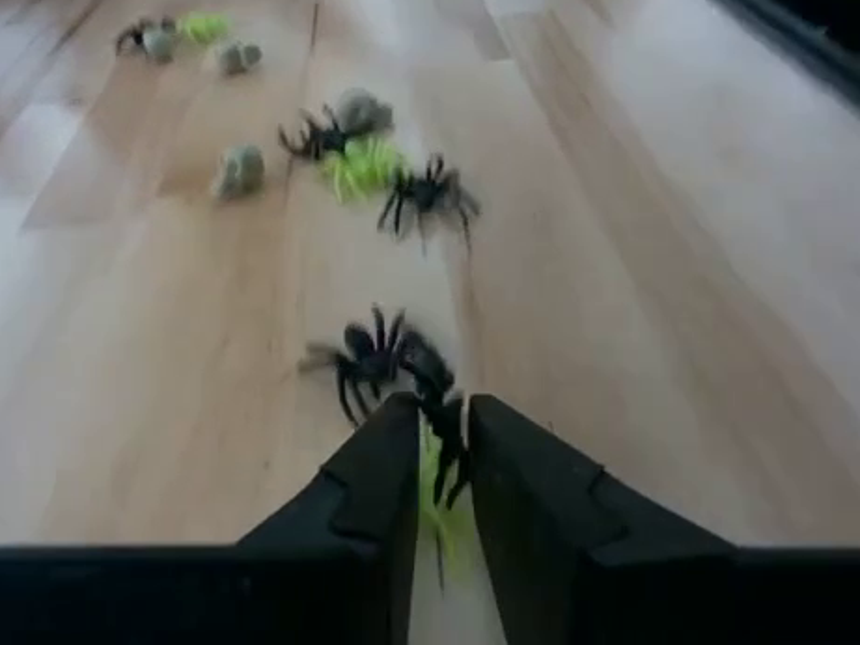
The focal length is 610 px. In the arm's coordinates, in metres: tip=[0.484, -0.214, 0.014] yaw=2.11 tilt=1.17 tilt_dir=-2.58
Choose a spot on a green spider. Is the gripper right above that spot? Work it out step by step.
Green spider: at (437, 502)
Spot straight below the gripper: (445, 433)
Error right in the picture: about -0.003 m
Error up in the picture: about -0.010 m
Picture right, in the arm's axes = (cos(yaw), sin(yaw)) = (cos(2.11), sin(2.11)) = (-0.513, 0.858)
Picture up, in the arm's axes = (-sin(yaw), cos(yaw)) = (-0.858, -0.513)
Move = error right * picture right + error up * picture up = -0.003 * (-0.513, 0.858) + (-0.010) * (-0.858, -0.513) = (0.010, 0.003) m
Goal = tip + move = (0.484, -0.214) + (0.010, 0.003) = (0.494, -0.211) m
Length of the move = sqrt(0.010^2 + 0.003^2) = 0.010 m
Lined up (within 0.02 m)? 0.010 < 0.02, so yes
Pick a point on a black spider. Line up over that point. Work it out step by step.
Black spider: at (383, 362)
Spot straight below the gripper: (445, 433)
Error right in the picture: about -0.013 m
Error up in the picture: about 0.024 m
Picture right, in the arm's axes = (cos(yaw), sin(yaw)) = (cos(2.11), sin(2.11)) = (-0.513, 0.858)
Picture up, in the arm's axes = (-sin(yaw), cos(yaw)) = (-0.858, -0.513)
Move = error right * picture right + error up * picture up = -0.013 * (-0.513, 0.858) + 0.024 * (-0.858, -0.513) = (-0.014, -0.023) m
Goal = tip + move = (0.484, -0.214) + (-0.014, -0.023) = (0.470, -0.237) m
Length of the move = sqrt((-0.014)^2 + (-0.023)^2) = 0.027 m
Lined up already (within 0.02 m)? 0.027 >= 0.02, so no
